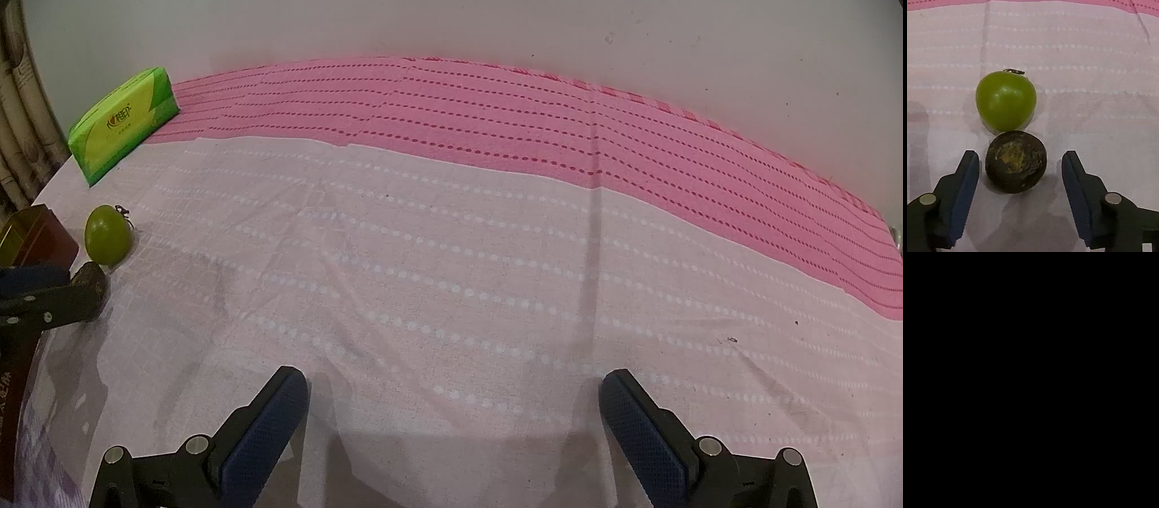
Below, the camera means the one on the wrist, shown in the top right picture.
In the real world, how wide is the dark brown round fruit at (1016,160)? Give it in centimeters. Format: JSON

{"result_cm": 3.5}

